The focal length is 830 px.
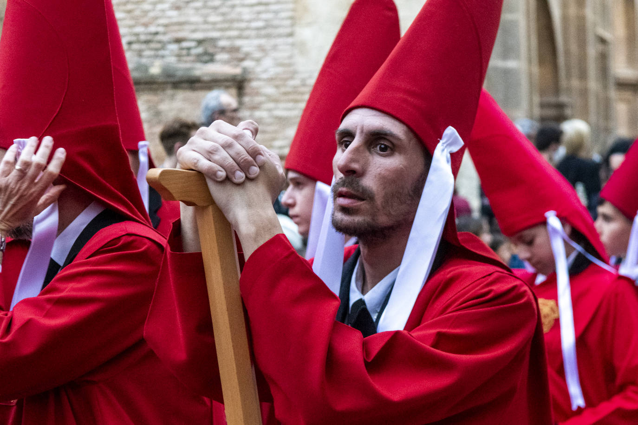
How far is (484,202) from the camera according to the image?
873 centimetres

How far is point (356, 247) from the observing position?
271 centimetres

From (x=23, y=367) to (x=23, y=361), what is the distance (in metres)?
0.02

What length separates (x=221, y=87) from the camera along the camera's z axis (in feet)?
36.9

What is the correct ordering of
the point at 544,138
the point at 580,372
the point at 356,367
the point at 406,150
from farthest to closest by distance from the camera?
the point at 544,138 > the point at 580,372 > the point at 406,150 > the point at 356,367

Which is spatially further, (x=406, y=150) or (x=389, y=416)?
(x=406, y=150)

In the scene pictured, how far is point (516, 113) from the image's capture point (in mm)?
13586

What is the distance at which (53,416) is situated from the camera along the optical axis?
7.88 ft

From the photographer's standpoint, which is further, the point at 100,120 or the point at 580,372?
the point at 580,372

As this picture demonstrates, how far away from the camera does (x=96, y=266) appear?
2.40 meters

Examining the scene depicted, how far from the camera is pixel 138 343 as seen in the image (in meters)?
2.51

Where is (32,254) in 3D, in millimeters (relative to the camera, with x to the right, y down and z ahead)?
(-875, 129, 2537)

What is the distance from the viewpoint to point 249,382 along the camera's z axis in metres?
1.91

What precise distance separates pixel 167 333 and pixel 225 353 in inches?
9.1

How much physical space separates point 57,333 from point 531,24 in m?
16.6

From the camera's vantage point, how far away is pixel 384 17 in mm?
3588

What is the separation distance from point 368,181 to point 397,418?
69 centimetres

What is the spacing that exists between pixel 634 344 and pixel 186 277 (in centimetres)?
226

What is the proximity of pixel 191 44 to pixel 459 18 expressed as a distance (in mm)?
9766

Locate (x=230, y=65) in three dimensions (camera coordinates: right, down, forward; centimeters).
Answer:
(-124, -205, 1160)

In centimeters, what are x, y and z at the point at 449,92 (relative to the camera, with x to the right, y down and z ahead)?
(37, -34, 237)

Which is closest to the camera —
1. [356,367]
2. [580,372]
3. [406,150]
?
[356,367]
